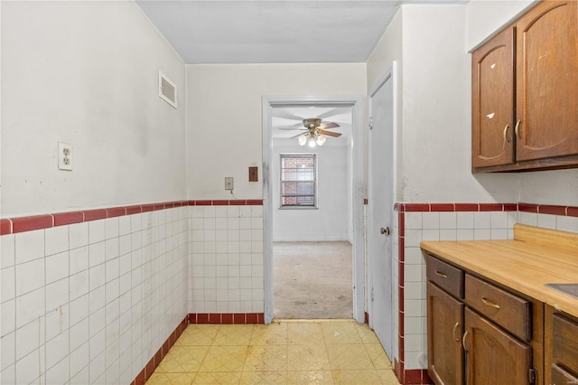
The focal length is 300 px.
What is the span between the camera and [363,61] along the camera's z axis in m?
2.51

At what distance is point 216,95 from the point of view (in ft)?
8.36

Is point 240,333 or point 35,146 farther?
point 240,333

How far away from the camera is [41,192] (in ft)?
3.44

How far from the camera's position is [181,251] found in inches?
94.4

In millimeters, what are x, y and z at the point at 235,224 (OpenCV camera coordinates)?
(-463, 276, 2547)

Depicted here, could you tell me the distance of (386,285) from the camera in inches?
81.3

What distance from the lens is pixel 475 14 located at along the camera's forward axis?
65.9 inches

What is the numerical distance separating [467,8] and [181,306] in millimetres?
2846

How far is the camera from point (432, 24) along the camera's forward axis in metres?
1.74

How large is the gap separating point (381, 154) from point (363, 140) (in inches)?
16.5

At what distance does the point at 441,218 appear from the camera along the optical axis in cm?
176

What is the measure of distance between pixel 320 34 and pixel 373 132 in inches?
32.1

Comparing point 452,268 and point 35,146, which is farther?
point 452,268

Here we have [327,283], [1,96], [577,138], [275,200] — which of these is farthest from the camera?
[275,200]

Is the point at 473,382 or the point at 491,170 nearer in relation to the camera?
the point at 473,382

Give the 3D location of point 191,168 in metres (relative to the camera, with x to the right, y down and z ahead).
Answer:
(-0.85, -0.21, 2.57)

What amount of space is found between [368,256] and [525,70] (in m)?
1.63

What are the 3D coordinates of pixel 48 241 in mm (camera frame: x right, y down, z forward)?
(-872, 178, 1072)

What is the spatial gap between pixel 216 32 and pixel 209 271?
1.87 metres

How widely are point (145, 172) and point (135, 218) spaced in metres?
0.31

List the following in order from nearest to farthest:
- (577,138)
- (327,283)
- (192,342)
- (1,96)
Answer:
1. (1,96)
2. (577,138)
3. (192,342)
4. (327,283)

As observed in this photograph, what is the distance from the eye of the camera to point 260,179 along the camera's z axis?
254 cm
